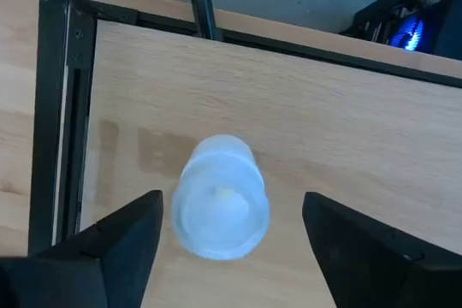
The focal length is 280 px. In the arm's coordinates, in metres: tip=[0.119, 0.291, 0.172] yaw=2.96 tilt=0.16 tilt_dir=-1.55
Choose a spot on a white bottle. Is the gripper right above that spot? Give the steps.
White bottle: pixel (220, 202)
Going straight down, the gripper lands at: (234, 204)
Error right in the image ≈ -0.006 m
Error up in the image ≈ 0.010 m
Image right, in the arm's axes = (cos(yaw), sin(yaw)) = (cos(2.96), sin(2.96)) = (-0.984, 0.181)
Image up, in the arm's axes = (-sin(yaw), cos(yaw)) = (-0.181, -0.984)
Move = error right × image right + error up × image up = -0.006 × (-0.984, 0.181) + 0.010 × (-0.181, -0.984) = (0.004, -0.011) m
New position = tip + move = (0.119, 0.291) + (0.004, -0.011) = (0.123, 0.280) m
Distance to move = √(0.004² + (-0.011)²) = 0.012 m
Lined up (within 0.02 m)? 0.012 < 0.02, so yes
